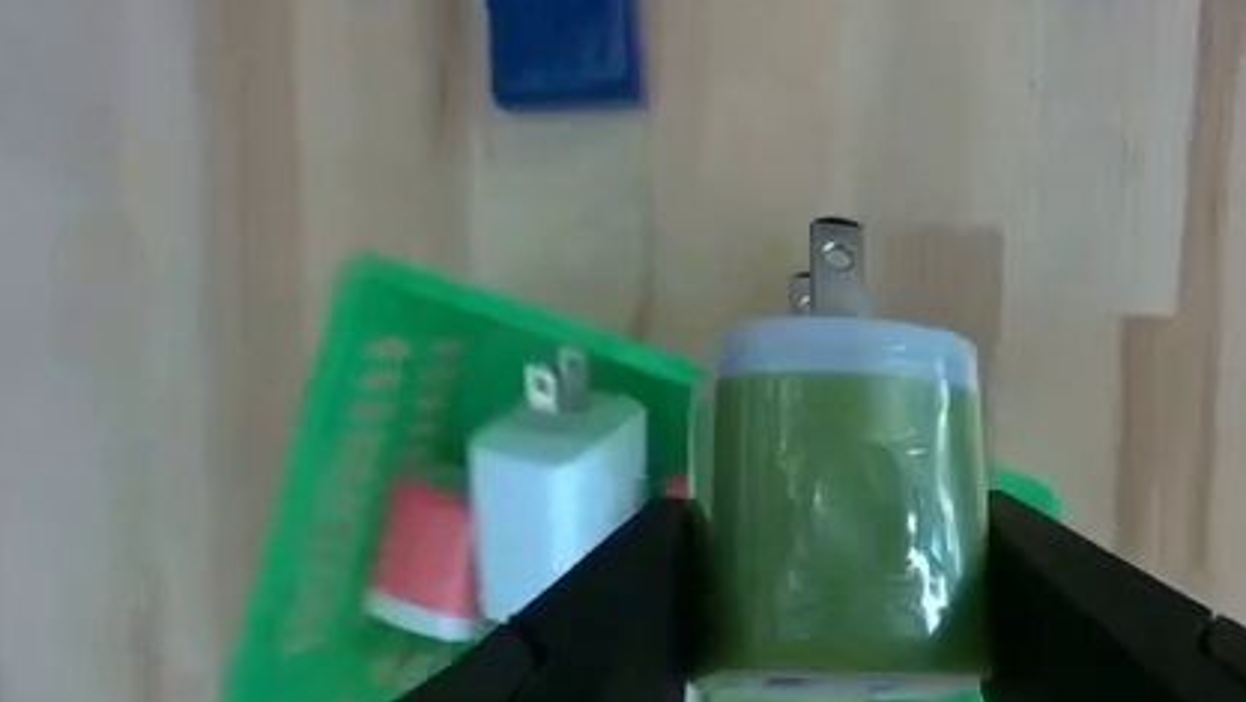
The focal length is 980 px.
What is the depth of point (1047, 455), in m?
0.25
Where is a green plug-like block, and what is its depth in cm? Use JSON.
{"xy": [835, 527], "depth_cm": 9.0}
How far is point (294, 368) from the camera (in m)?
0.25
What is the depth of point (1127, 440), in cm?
24.9
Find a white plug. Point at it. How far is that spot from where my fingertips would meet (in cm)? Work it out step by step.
Where the fingertips would meet: pixel (855, 550), depth ≈ 10.9 cm
White plug: pixel (554, 488), depth ≈ 20.8 cm
Ahead = object depth - fingertip depth = 20.8 - 10.9 = 9.9 cm
Right of the fingertips ≈ -5.4 cm
Down from the fingertips ≈ 0.4 cm
Distance = √(ahead² + right² + down²) = √(9.9² + (-5.4)² + 0.4²) = 11.3 cm
